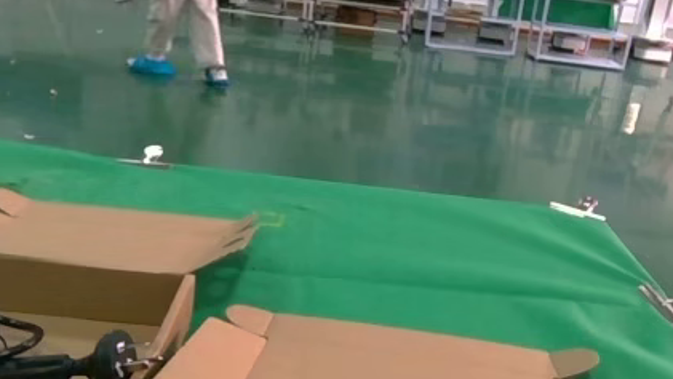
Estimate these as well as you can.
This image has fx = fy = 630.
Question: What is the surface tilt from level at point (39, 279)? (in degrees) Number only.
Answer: 84

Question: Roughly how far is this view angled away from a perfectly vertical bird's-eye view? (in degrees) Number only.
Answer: 68

